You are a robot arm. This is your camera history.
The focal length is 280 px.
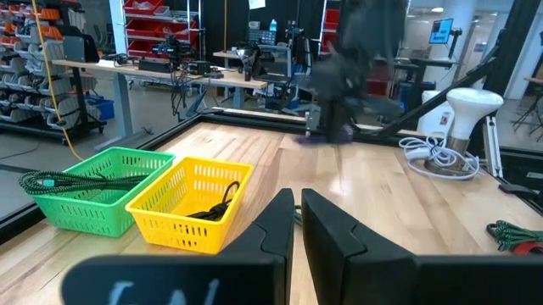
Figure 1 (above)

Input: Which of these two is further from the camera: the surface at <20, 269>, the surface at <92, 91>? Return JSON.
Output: {"answer": "surface at <92, 91>"}
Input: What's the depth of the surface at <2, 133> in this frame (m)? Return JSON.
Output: {"answer_m": 2.790}
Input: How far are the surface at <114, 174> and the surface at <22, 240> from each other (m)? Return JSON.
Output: {"answer_m": 0.141}
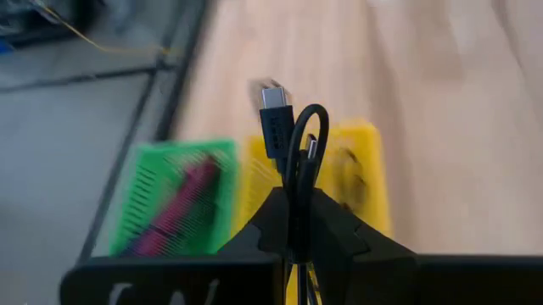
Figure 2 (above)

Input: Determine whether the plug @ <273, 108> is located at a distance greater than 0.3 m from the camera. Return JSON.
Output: {"answer": false}
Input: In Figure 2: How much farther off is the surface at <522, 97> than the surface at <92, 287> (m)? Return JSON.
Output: {"answer_m": 0.220}
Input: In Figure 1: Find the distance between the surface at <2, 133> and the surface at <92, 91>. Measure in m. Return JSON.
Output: {"answer_m": 0.933}
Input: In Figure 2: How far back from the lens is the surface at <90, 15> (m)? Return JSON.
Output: {"answer_m": 2.395}
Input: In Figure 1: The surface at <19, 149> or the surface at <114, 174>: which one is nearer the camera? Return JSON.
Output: {"answer": "surface at <114, 174>"}
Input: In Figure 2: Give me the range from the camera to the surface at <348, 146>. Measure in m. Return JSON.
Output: {"answer_m": 0.243}
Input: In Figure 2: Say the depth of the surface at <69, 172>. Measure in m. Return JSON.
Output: {"answer_m": 1.577}
